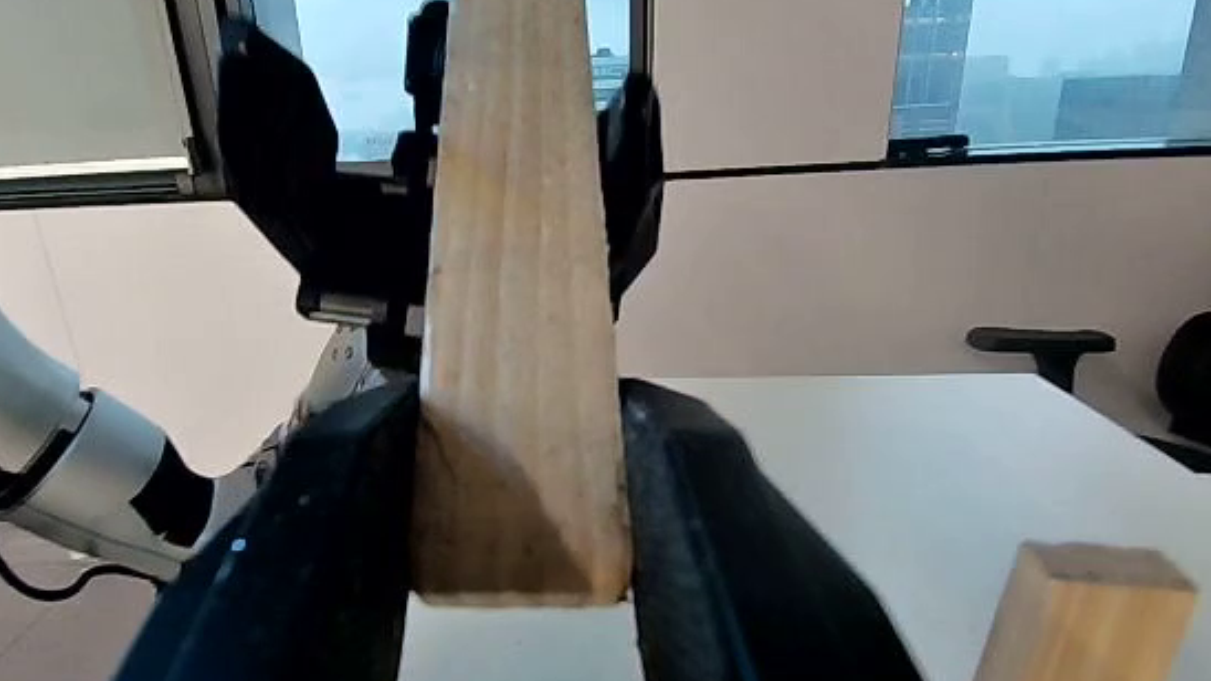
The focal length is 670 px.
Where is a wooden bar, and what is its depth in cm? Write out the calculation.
Pixel: (513, 275)
Endpoints: (429, 254), (606, 254)
Apparent size = 606 − 429 = 177 px
Physical size ≈ 2.9 cm
Distance from the camera = focal length × physical size / apparent size = 670 × 2.9 / 177 = 11.0 cm
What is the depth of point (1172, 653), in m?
0.16
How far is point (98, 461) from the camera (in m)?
0.29
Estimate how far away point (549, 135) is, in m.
0.12
